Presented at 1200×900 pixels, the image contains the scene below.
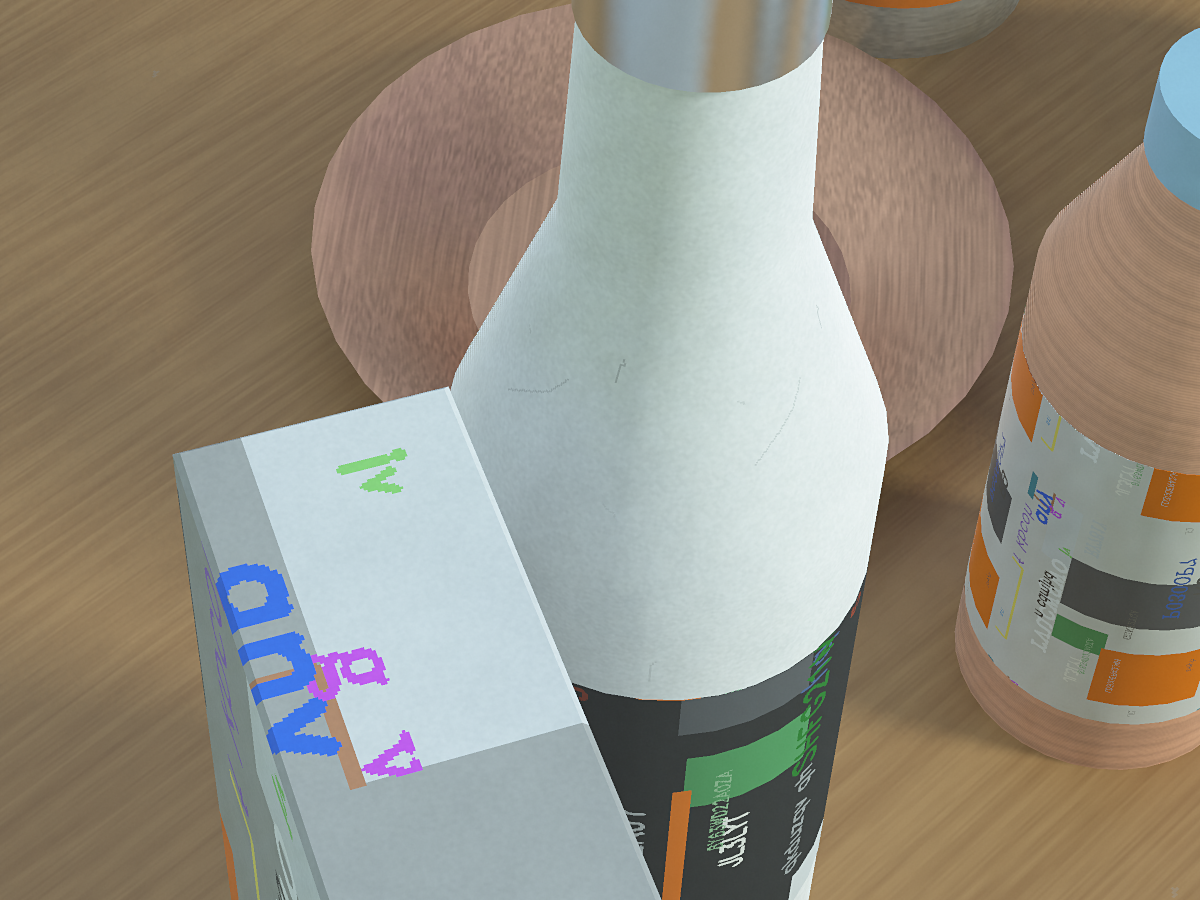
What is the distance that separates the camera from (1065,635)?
1.626 ft

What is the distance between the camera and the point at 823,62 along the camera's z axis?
0.611m

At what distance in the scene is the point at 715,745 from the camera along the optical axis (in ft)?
1.312

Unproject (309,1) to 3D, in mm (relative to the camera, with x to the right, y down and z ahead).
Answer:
(-65, -100, 642)

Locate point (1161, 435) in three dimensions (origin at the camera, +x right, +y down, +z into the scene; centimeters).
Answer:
(8.8, -0.2, 44.9)

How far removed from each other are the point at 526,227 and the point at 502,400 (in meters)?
0.227

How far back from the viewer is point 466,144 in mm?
600

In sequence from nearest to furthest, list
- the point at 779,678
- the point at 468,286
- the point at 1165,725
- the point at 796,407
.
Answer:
the point at 796,407 < the point at 779,678 < the point at 1165,725 < the point at 468,286

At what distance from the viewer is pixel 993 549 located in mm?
502

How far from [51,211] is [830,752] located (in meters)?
0.243

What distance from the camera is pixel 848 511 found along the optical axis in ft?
1.240

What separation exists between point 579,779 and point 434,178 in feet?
0.960

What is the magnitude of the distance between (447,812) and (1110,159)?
0.345 m

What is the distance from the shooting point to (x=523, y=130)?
0.606 metres

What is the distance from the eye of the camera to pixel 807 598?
1.255 ft

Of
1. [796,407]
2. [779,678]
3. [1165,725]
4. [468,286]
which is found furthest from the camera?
[468,286]

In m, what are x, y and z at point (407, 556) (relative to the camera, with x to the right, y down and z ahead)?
(-0.022, 0.012, 0.336)

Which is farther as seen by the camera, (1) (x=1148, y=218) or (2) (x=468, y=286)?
(2) (x=468, y=286)

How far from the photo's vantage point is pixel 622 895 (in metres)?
0.309

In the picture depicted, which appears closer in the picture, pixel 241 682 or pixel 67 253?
pixel 241 682

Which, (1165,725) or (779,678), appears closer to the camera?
(779,678)

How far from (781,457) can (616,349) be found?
2.7 centimetres
